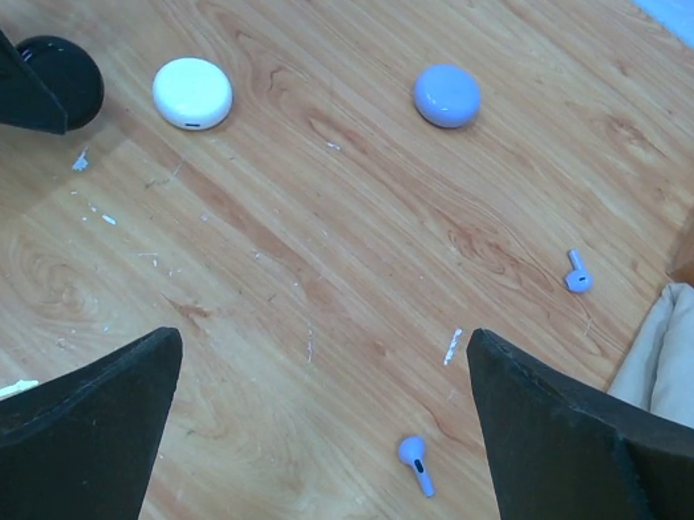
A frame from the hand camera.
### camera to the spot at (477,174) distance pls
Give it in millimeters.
378 mm

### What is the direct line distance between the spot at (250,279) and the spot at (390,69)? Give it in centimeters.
20 cm

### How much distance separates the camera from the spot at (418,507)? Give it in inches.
11 in

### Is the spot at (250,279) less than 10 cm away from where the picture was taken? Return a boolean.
false

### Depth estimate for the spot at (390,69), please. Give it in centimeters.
40 cm

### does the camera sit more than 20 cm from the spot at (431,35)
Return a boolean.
true

